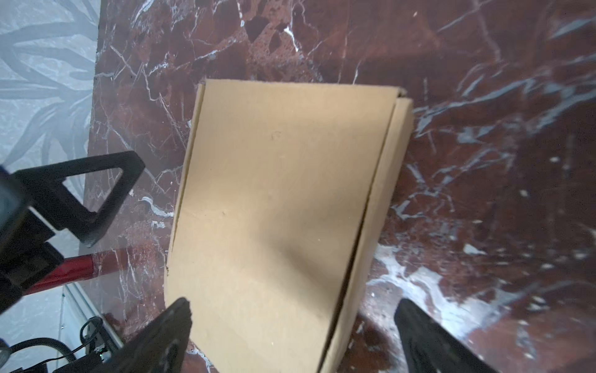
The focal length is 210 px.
What distance separates the point at (478, 342) from the camera (centimetres)? Digits only.
11.5
How much farther off is the point at (159, 267) than the point at (518, 174) (centimetres)? Digits only.
18.4
What distance is the point at (478, 40) from the camera at (centimetres)? Digits only.
11.8
Would the point at (210, 214) be farther from the viewpoint than the point at (456, 137)?
yes
